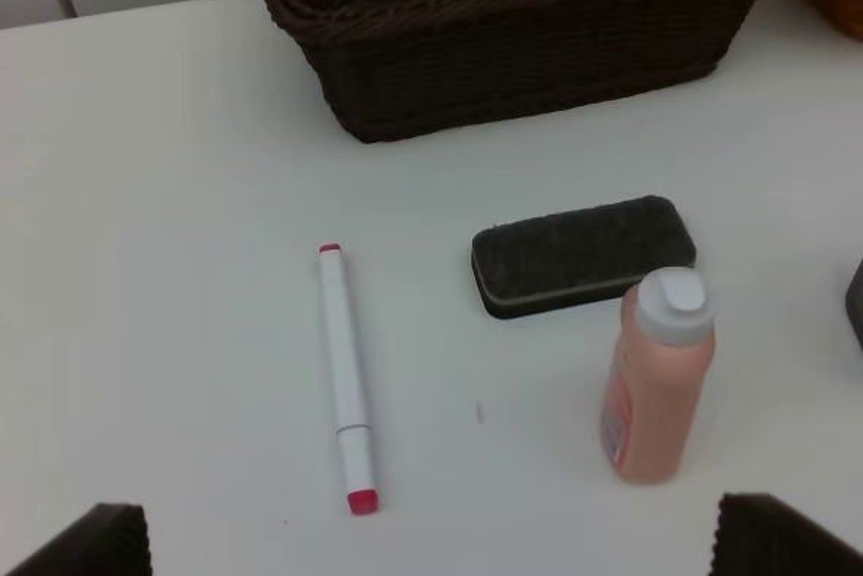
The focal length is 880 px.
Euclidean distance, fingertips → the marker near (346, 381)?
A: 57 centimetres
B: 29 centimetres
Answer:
B
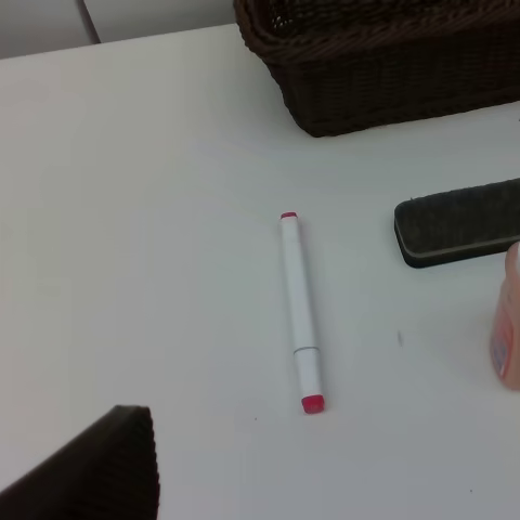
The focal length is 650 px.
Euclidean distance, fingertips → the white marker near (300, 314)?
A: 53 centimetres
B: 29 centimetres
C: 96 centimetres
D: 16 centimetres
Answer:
B
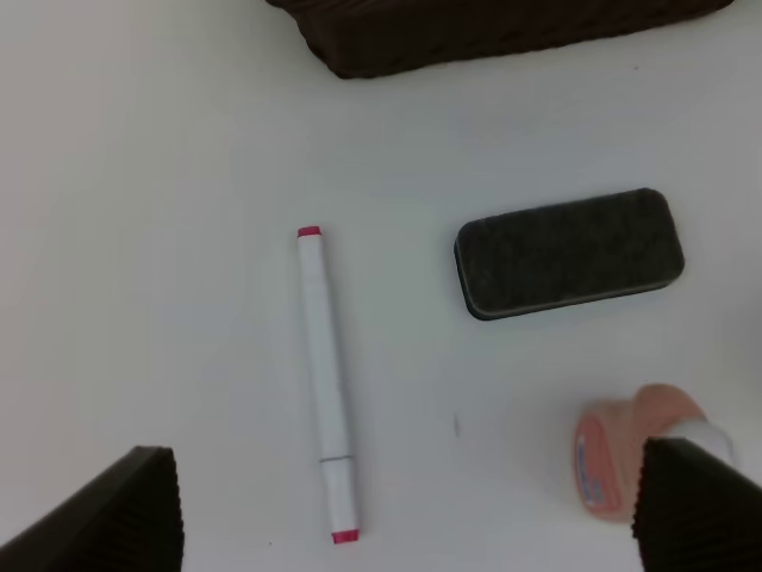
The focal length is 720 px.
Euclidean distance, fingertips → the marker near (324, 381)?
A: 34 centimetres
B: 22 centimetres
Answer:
B
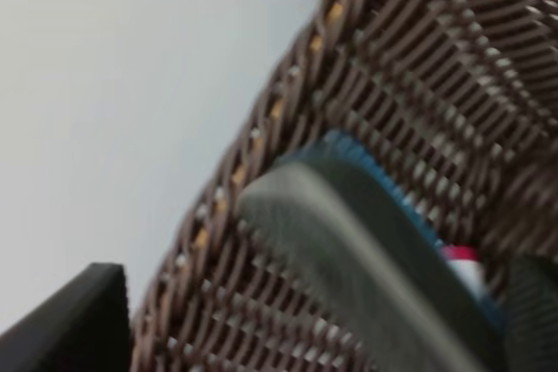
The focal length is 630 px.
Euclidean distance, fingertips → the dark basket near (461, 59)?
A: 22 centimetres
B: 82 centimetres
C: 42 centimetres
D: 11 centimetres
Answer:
D
